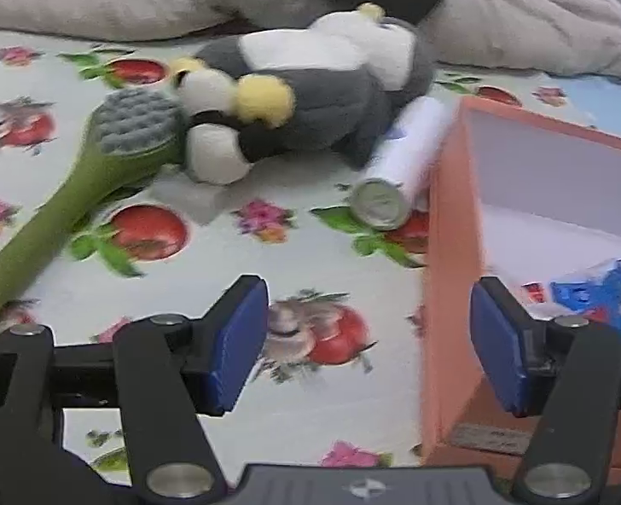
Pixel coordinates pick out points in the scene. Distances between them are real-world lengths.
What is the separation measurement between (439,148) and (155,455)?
0.615 metres

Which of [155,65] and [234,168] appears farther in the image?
[155,65]

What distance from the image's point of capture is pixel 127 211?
544 mm

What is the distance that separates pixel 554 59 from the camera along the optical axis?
0.942 m

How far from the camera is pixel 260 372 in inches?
17.99

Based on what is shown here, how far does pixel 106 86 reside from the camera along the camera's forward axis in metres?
0.655

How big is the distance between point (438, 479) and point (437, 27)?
0.861 metres

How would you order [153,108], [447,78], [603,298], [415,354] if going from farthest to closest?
[447,78], [153,108], [603,298], [415,354]

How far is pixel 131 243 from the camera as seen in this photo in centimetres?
51.8

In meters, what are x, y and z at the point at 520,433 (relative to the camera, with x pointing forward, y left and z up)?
(0.378, -0.129, -0.118)

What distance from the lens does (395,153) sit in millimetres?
606

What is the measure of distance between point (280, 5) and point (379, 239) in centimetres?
35.4

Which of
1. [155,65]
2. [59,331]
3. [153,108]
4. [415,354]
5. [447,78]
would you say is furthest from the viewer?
[447,78]

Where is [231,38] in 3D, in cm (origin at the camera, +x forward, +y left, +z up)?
(63.6, 8.5, 21.9)

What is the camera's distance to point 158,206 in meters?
0.556

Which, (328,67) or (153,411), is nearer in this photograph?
(153,411)

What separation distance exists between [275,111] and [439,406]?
0.939ft

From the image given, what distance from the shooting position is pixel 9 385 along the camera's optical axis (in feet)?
0.270

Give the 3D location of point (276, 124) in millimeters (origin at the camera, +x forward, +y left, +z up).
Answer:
(556, 30, 112)

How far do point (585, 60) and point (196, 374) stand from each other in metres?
1.045

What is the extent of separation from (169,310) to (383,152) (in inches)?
10.50

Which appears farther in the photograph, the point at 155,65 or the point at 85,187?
the point at 155,65

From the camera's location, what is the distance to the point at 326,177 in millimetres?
640
